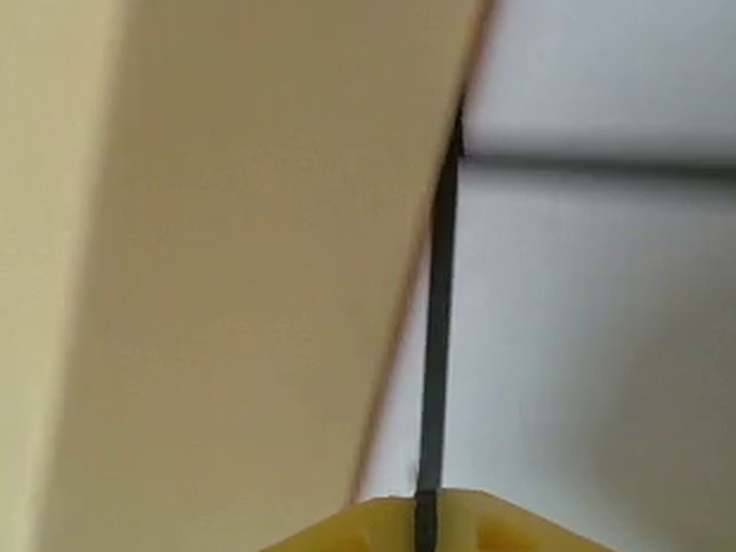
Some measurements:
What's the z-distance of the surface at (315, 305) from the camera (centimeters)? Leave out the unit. 11.1
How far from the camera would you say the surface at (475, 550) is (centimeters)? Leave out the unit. 8.0
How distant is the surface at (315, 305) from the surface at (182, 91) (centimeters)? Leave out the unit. 3.1
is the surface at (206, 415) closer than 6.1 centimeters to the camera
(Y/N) N
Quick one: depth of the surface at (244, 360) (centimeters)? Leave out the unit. 10.8
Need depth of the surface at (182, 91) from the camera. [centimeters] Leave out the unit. 9.2
